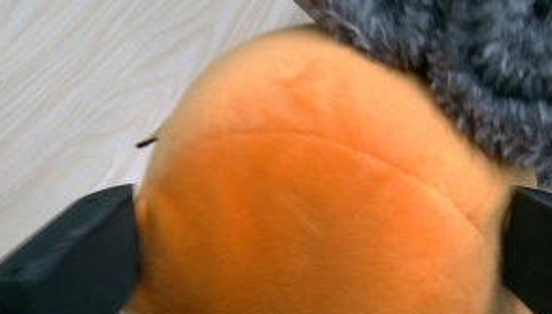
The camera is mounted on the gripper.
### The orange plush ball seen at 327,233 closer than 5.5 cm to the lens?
nope

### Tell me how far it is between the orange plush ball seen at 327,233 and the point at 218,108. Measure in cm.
around 3.4 cm

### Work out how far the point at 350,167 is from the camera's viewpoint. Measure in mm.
around 79 mm

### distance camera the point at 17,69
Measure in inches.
around 9.8 in

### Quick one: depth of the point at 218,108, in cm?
around 8.6 cm

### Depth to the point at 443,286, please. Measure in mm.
around 77 mm

